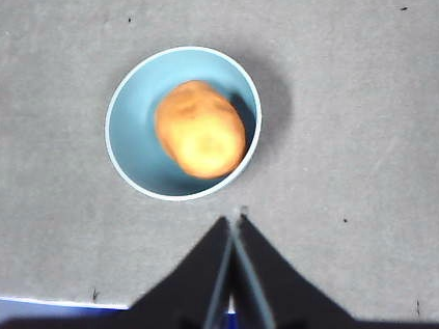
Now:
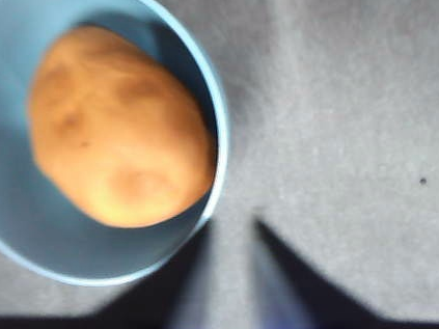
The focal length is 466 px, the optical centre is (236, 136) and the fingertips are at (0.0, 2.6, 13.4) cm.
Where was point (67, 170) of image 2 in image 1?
[178, 127]
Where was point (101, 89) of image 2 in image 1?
[207, 100]
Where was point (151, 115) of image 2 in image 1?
[226, 118]
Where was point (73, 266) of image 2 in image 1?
[151, 188]
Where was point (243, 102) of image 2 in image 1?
[261, 151]
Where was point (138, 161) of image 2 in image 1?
[214, 133]
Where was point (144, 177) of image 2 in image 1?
[212, 142]
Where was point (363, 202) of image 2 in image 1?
[309, 224]
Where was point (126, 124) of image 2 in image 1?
[215, 116]
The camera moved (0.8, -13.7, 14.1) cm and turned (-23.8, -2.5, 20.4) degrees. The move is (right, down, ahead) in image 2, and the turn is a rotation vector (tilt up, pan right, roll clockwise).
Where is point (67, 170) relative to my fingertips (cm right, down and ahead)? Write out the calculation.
In image 1: (178, 127)
Lens distortion: small
Without the rotation = (178, 127) rotated by (23.8, 2.5, -20.4) degrees = (158, -55)
Disparity in y = -55 - 170 = -225 px
Pixels from centre = -55 - 136 = -191 px
Depth = (focal length * move down - pixels from centre * move ahead) / disparity = (466 * (-13.7) - (-191) * 14.1) / (-225) = (-6384.2 - (-2693.1)) / (-225) = -3691.1 / (-225) = 16.4 cm
Right of the camera = (x - centre x) * depth / focal length = (67 - 236) * 16.4 / 466 = -5.9 cm
Down from the camera = (y - centre y) * depth / focal length = (170 - 136) * 16.4 / 466 = 1.2 cm
Offset = (right, down, depth) - fingertips = (-5.9, 1.2, 16.4) - (0.0, 2.6, 13.4) = (-5.9, -1.4, 3.0) cm
Is that point where the fingertips would close? no
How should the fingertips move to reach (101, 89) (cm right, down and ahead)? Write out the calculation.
In image 1: (207, 100)
Lens distortion: small
Without the rotation = (207, 100) rotated by (23.8, 2.5, -20.4) degrees = (176, -98)
Disparity in y = -98 - 89 = -187 px
Pixels from centre = -98 - 136 = -234 px
Depth = (focal length * move down - pixels from centre * move ahead) / disparity = (466 * (-13.7) - (-234) * 14.1) / (-187) = (-6384.2 - (-3299.4)) / (-187) = -3084.8 / (-187) = 16.5 cm
Right of the camera = (x - centre x) * depth / focal length = (101 - 236) * 16.5 / 466 = -4.8 cm
Down from the camera = (y - centre y) * depth / focal length = (89 - 136) * 16.5 / 466 = -1.7 cm
Offset = (right, down, depth) - fingertips = (-4.8, -1.7, 16.5) - (0.0, 2.6, 13.4) = (-4.8, -4.3, 3.1) cm
Is that point where the fingertips would close? no
